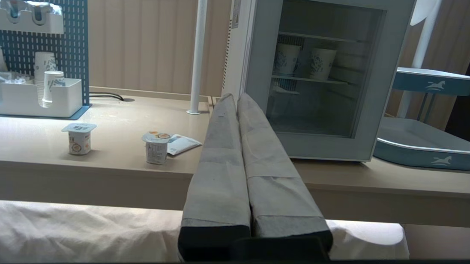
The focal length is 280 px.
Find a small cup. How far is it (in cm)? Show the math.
Position in the image: (155, 138)
Edge pixels: (151, 163), (157, 132)
Apparent size = sqrt((157 - 151)^2 + (163 - 132)^2) = 32 px
Physical size ≈ 7.3 cm
Distance = focal length * physical size / apparent size = 280 * 7.3 / 32 = 63.9 cm
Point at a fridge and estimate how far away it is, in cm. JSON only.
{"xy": [306, 88], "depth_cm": 93.8}
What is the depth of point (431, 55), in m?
1.300
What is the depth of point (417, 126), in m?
1.094
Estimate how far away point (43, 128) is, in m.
0.793
